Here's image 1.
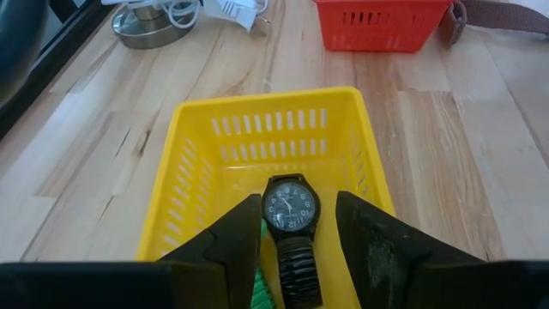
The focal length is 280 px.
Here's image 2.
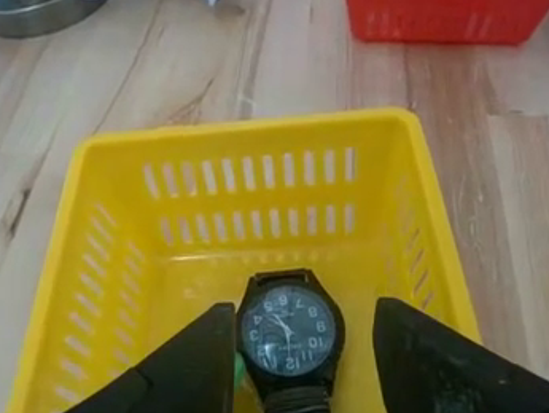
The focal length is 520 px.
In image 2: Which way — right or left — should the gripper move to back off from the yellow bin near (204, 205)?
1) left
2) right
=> 2) right
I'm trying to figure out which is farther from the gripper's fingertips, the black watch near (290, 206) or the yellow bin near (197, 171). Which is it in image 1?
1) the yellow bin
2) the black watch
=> 1) the yellow bin
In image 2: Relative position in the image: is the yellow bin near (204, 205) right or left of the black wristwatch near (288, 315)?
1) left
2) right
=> 1) left
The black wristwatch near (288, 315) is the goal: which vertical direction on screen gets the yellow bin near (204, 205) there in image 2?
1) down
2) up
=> 1) down
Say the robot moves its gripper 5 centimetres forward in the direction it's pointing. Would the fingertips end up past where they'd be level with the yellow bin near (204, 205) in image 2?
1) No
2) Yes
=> 1) No
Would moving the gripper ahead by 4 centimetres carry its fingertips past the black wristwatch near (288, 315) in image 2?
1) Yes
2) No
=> 2) No
